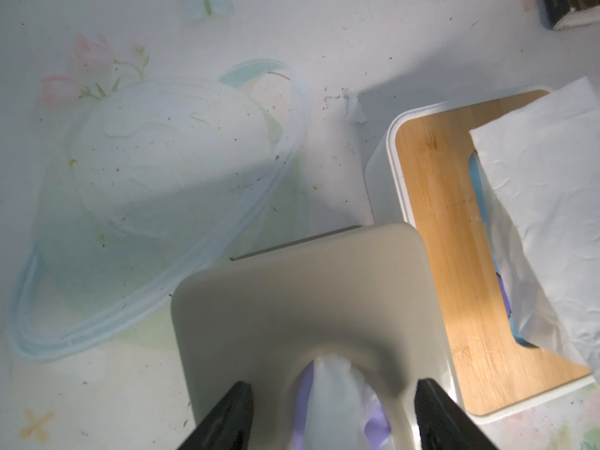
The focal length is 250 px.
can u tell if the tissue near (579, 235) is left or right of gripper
right
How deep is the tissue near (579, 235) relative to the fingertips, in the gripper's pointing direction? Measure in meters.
0.033 m
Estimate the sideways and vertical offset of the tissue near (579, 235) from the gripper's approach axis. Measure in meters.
0.102 m right, 0.043 m up
